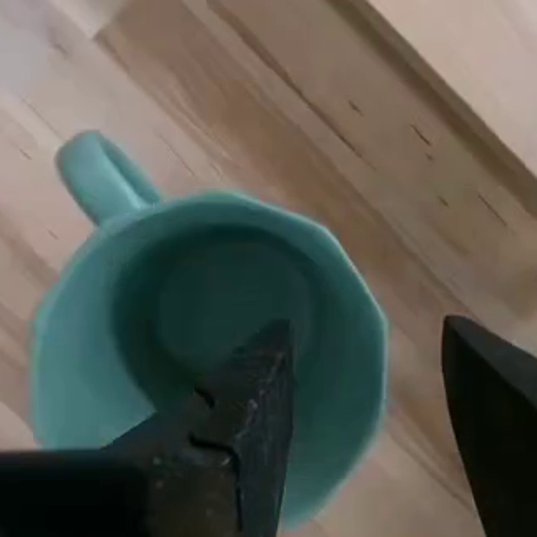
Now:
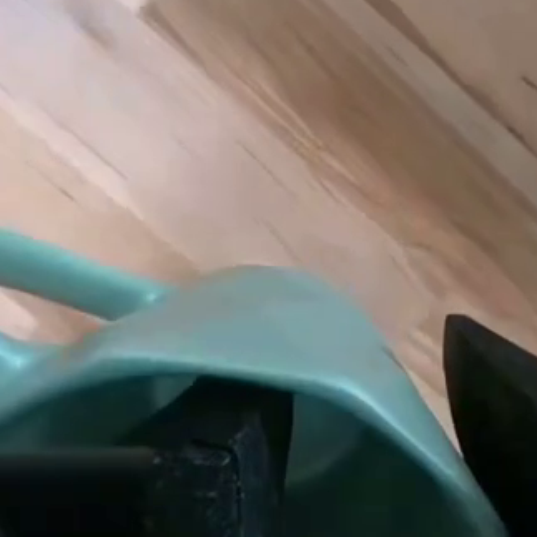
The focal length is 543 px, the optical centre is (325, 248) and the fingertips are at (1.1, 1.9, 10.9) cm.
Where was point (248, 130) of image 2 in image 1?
[162, 123]
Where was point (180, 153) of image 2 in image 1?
[113, 134]
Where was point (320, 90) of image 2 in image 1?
[213, 100]
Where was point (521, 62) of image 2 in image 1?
[348, 91]
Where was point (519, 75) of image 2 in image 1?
[347, 100]
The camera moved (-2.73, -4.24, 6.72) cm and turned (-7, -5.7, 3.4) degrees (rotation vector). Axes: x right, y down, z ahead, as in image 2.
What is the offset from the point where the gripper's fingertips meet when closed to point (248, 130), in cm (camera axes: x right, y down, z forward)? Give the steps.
Match in image 1: (162, 123)
Lens distortion: small
Corrected for the turn = (162, 123) rotated by (7, 5.7, -3.4) degrees = (206, 64)
Shift in y = 64 - 130 = -66 px
Pixels from centre = 64 - 248 = -184 px
Depth = (focal length * move down - pixels from centre * move ahead) / shift = (543 * (-4.24) - (-184) * 6.72) / (-66) = (-2302.32 - (-1236.48)) / (-66) = -1065.84 / (-66) = 16.1 cm
Right of the camera = (x - centre x) * depth / focal length = (248 - 325) * 16.1 / 543 = -2.3 cm
Down from the camera = (y - centre y) * depth / focal length = (130 - 248) * 16.1 / 543 = -3.5 cm
From the fingertips = (right, down, depth) - fingertips = (-2.3, -3.5, 16.1) - (1.1, 1.9, 10.9) = (-3.4, -5.4, 5.2) cm
Between the fingers? no
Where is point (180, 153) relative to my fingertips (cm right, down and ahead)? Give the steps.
Match in image 1: (113, 134)
Lens distortion: small
Corrected for the turn = (113, 134) rotated by (7, 5.7, -3.4) degrees = (159, 79)
Shift in y = 79 - 153 = -74 px
Pixels from centre = 79 - 248 = -169 px
Depth = (focal length * move down - pixels from centre * move ahead) / shift = (543 * (-4.24) - (-169) * 6.72) / (-74) = (-2302.32 - (-1135.68)) / (-74) = -1166.64 / (-74) = 15.8 cm
Right of the camera = (x - centre x) * depth / focal length = (180 - 325) * 15.8 / 543 = -4.2 cm
Down from the camera = (y - centre y) * depth / focal length = (153 - 248) * 15.8 / 543 = -2.8 cm
From the fingertips = (right, down, depth) - fingertips = (-4.2, -2.8, 15.8) - (1.1, 1.9, 10.9) = (-5.3, -4.7, 4.9) cm
Between the fingers? no
